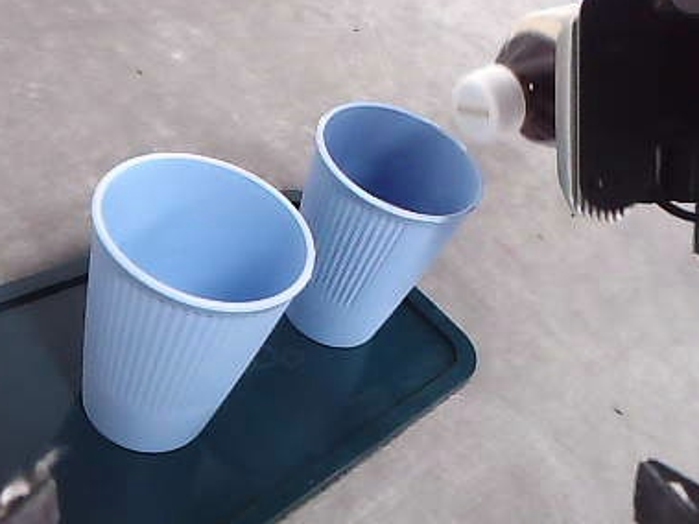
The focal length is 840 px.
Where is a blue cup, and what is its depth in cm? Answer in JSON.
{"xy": [200, 261], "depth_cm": 37.3}
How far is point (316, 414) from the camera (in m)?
0.419
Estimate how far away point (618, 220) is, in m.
0.665
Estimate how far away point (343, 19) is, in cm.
73.9
